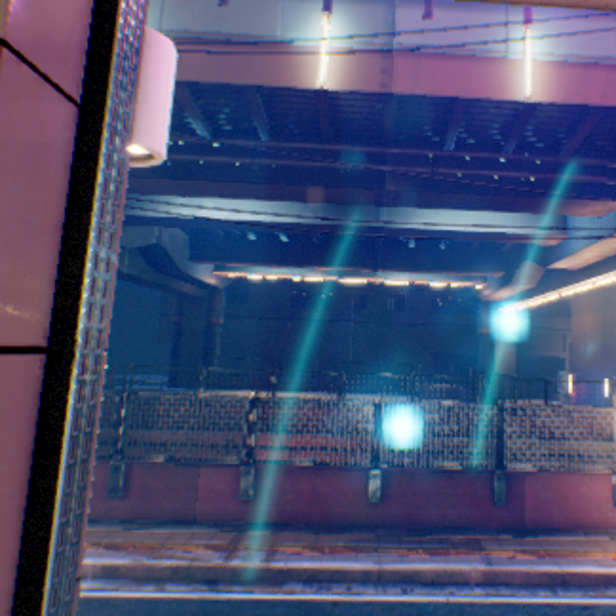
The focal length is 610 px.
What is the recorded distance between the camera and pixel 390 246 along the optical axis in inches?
1338

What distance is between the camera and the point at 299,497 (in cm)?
1165

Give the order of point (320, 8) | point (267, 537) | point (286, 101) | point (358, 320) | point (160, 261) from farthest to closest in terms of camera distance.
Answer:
1. point (358, 320)
2. point (160, 261)
3. point (286, 101)
4. point (320, 8)
5. point (267, 537)

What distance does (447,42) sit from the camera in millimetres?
14106

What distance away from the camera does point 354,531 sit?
11.2 meters

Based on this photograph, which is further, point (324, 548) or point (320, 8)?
point (320, 8)

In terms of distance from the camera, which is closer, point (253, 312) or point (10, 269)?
point (10, 269)

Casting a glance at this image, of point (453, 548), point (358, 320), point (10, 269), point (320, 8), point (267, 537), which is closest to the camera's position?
point (10, 269)

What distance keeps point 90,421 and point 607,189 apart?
1837 centimetres

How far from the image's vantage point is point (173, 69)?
7.09 feet

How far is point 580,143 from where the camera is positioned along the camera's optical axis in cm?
1660

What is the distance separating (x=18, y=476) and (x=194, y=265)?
35.5 meters

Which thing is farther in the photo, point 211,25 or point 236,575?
point 211,25

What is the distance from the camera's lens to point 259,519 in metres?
11.7

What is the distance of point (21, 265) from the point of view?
134cm

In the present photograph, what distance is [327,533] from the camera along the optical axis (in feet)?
36.4

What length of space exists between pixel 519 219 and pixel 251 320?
119 feet

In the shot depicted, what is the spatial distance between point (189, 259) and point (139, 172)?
56.8 feet

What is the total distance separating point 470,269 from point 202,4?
2264 cm

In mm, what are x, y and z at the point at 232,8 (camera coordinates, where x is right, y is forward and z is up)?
(-1773, 14727, 7370)

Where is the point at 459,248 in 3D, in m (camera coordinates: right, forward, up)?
(8.71, 33.55, 3.47)

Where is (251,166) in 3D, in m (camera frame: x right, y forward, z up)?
(-1.53, 18.00, 4.22)

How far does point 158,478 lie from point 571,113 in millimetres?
12960
